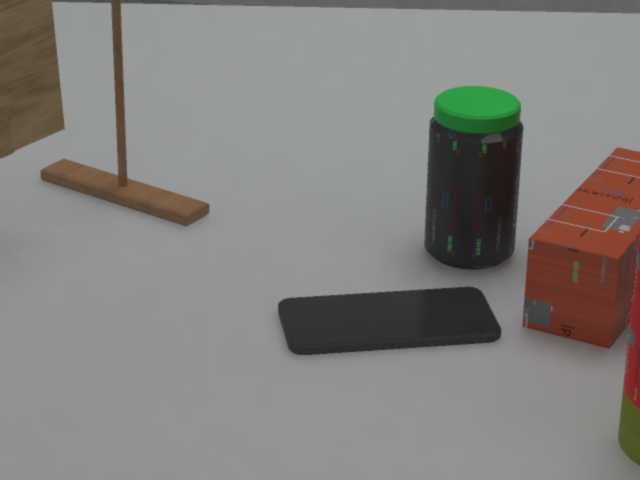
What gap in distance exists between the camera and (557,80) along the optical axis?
1.744 meters

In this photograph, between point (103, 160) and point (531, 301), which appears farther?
point (103, 160)

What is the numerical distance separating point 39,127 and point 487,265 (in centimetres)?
36.4

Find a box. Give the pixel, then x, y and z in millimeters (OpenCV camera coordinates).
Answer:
(588, 257), at (191, 12, 1236)

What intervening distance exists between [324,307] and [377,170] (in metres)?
0.275

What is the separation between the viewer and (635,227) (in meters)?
1.271

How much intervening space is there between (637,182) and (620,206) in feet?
0.159

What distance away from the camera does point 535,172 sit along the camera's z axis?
1.539 m

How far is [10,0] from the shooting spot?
4.220 feet

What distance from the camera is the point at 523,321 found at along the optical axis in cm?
128.3

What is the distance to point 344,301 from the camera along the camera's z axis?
1.301 m

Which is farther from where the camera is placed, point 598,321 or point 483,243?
point 483,243

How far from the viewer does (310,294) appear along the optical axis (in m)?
1.327

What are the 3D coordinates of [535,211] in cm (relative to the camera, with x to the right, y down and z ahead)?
(18.1, -2.4, 146.7)

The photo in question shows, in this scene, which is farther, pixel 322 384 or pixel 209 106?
pixel 209 106

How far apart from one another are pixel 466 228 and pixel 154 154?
34.6 cm

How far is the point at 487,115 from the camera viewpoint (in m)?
1.311

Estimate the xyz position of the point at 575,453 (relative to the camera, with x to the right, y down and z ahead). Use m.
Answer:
(0.166, 0.139, 1.135)

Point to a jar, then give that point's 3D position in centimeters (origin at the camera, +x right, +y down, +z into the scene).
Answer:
[473,177], at (11.7, -4.8, 132.7)
